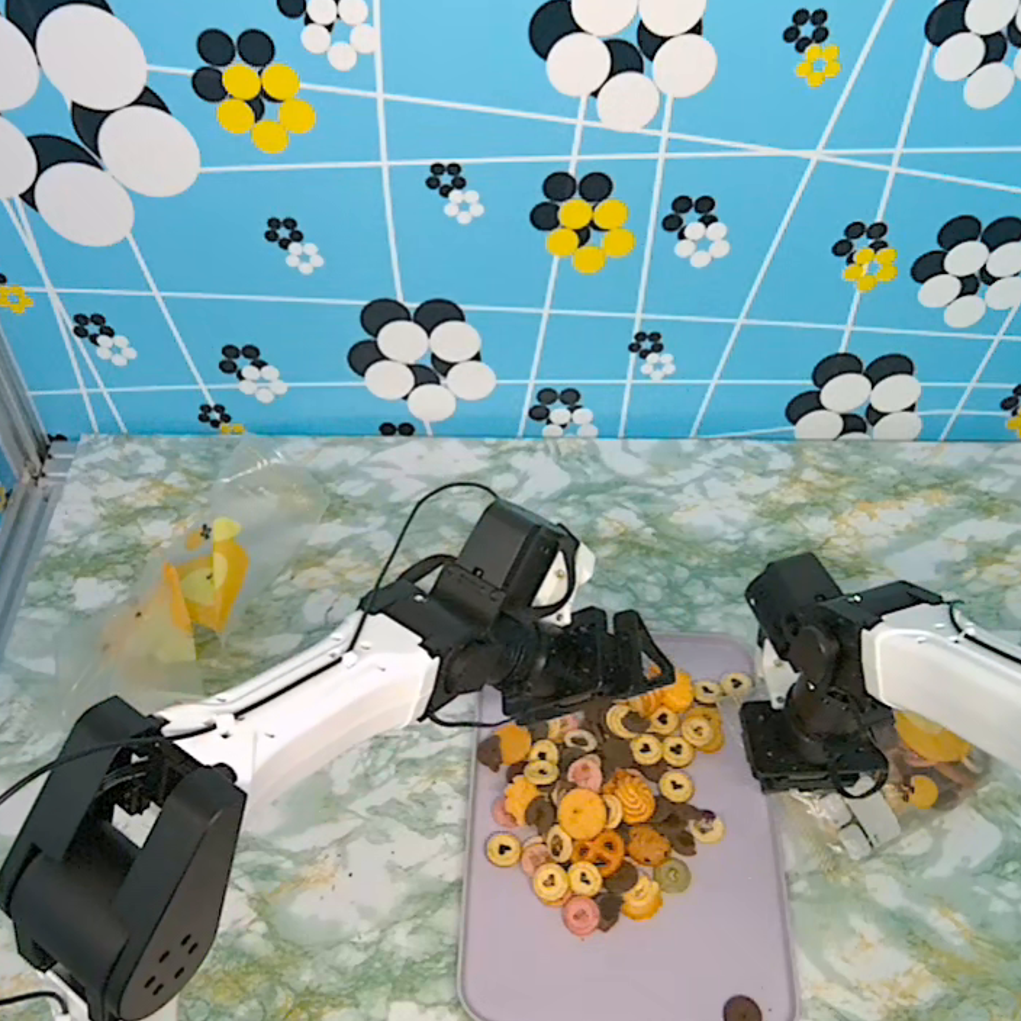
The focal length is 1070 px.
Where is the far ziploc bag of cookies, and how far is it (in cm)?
(232, 573), 102.6 cm
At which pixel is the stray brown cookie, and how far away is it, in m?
(743, 1015), 0.832 m
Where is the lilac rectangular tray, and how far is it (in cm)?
(528, 972), 85.4 cm
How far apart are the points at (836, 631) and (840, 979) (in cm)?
33.0
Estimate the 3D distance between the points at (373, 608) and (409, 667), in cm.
5.5
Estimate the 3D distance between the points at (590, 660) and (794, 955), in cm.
31.3
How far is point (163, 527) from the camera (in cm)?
116.3
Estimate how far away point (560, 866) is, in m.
0.89
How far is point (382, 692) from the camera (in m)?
0.60
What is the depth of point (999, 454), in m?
1.23
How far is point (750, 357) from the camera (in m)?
1.18
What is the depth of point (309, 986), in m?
0.85
